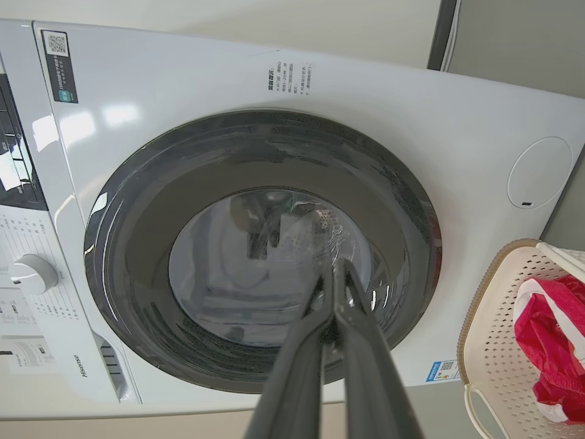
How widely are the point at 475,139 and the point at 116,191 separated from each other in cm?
45.1

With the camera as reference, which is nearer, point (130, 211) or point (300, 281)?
point (130, 211)

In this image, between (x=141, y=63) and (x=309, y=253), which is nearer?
(x=141, y=63)

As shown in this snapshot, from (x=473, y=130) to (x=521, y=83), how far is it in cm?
29.1

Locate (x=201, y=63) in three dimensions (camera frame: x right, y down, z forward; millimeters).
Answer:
(-96, -167, 351)

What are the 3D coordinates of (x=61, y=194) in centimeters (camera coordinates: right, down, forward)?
(-27.9, -3.0, 40.3)

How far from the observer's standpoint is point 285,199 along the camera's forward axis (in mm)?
453

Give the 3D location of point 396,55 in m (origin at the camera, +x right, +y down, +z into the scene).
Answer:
(0.288, -0.452, 0.836)

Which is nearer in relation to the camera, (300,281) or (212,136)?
(212,136)

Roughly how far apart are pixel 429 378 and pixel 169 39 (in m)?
0.726

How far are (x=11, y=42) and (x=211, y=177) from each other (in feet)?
0.766

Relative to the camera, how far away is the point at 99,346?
513 millimetres

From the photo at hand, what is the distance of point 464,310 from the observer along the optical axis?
0.529 metres

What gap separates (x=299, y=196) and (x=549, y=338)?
1.408 feet

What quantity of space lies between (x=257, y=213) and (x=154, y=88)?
193 mm

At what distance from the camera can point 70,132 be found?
0.375 meters

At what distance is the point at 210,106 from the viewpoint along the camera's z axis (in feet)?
1.203

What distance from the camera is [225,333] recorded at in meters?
0.544

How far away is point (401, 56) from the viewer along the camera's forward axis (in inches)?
32.98

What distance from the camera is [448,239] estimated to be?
0.460 metres

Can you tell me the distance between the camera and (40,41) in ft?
1.118
